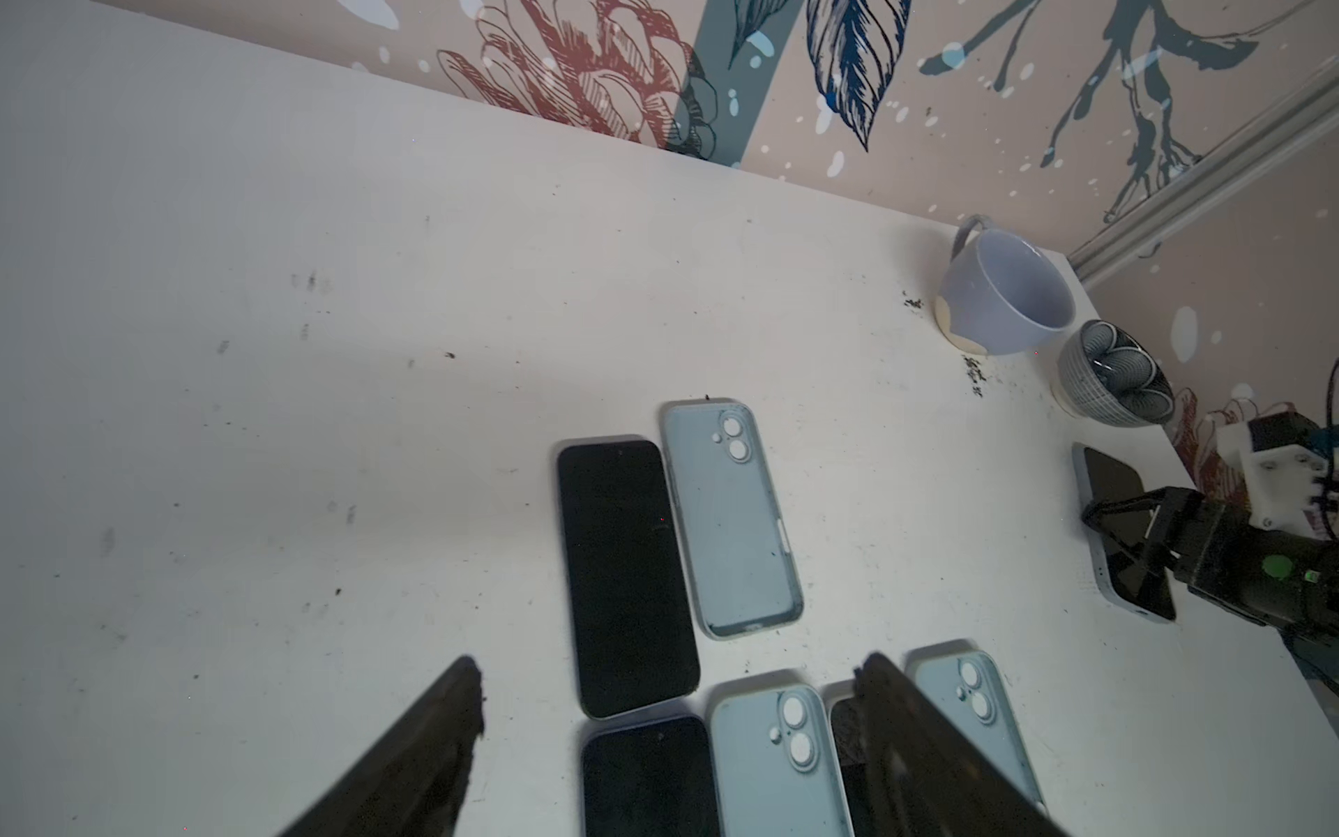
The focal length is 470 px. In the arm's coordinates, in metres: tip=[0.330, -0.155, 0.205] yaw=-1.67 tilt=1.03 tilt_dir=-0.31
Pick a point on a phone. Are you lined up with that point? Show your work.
Phone: at (625, 573)
Spot straight below the gripper: (545, 694)
Error right in the image ~ 0.040 m
Error up in the image ~ 0.059 m
Image right, in the arm's axes = (cos(yaw), sin(yaw)) = (cos(-1.67), sin(-1.67)) = (-0.099, -0.995)
Image up, in the arm's axes = (-sin(yaw), cos(yaw)) = (0.995, -0.099)
Move = error right * image right + error up * image up = 0.040 * (-0.099, -0.995) + 0.059 * (0.995, -0.099) = (0.055, -0.046) m
Goal = tip + move = (0.330, -0.155) + (0.055, -0.046) = (0.385, -0.201) m
Length of the move = sqrt(0.055**2 + (-0.046)**2) = 0.072 m
Lined up (within 0.02 m)? 0.072 >= 0.02, so no
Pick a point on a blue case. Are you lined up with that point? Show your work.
Blue case: at (736, 545)
Spot straight below the gripper: (545, 694)
Error right in the image ~ 0.119 m
Error up in the image ~ 0.082 m
Image right, in the arm's axes = (cos(yaw), sin(yaw)) = (cos(-1.67), sin(-1.67)) = (-0.099, -0.995)
Image up, in the arm's axes = (-sin(yaw), cos(yaw)) = (0.995, -0.099)
Move = error right * image right + error up * image up = 0.119 * (-0.099, -0.995) + 0.082 * (0.995, -0.099) = (0.070, -0.127) m
Goal = tip + move = (0.330, -0.155) + (0.070, -0.127) = (0.400, -0.282) m
Length of the move = sqrt(0.070**2 + (-0.127)**2) = 0.145 m
Lined up (within 0.02 m)? 0.145 >= 0.02, so no
